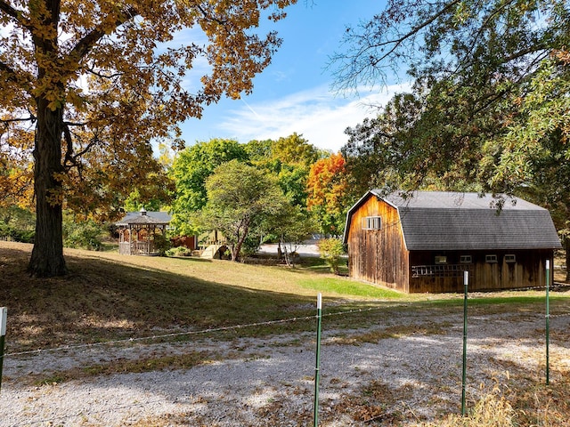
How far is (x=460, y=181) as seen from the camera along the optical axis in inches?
463

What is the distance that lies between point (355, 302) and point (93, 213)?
9.82 metres

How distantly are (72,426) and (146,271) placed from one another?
11666mm

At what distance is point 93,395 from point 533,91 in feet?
23.8

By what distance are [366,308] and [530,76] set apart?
26.7 ft

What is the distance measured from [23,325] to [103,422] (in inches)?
205

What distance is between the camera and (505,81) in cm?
711

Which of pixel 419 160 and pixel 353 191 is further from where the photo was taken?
pixel 353 191

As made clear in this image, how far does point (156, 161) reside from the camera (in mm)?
10523

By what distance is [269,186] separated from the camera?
29.2 m

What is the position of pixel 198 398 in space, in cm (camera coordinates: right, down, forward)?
(-108, 231, 468)

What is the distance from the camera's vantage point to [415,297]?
18547 millimetres

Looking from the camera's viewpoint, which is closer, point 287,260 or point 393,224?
point 393,224

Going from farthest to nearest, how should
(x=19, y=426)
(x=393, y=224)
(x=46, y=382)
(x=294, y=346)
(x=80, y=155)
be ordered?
1. (x=393, y=224)
2. (x=80, y=155)
3. (x=294, y=346)
4. (x=46, y=382)
5. (x=19, y=426)

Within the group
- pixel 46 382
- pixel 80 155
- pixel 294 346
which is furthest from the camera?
pixel 80 155

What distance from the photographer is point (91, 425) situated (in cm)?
400

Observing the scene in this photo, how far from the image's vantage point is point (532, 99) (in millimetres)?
5098

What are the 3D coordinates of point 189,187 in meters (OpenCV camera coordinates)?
(-9.52, -2.61, 37.41)

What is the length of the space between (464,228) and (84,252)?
20485 mm

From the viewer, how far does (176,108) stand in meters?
10.1

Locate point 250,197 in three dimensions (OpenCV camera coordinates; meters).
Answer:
(-2.64, -1.20, 28.92)

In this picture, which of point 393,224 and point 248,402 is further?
point 393,224

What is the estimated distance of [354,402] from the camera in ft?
15.4
